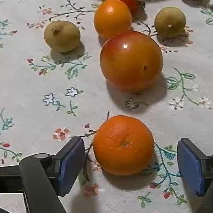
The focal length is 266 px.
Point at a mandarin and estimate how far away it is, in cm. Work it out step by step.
Position in the image: (123, 145)
Edge pixels: (92, 145), (154, 145)
Span in the image = 154 − 92 = 62 px
Real span ≈ 3.4 cm
Distance = focal length × real span / span in the image = 266 × 3.4 / 62 = 14.6 cm
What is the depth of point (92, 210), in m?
0.147
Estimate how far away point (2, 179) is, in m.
0.090
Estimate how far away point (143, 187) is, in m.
0.155
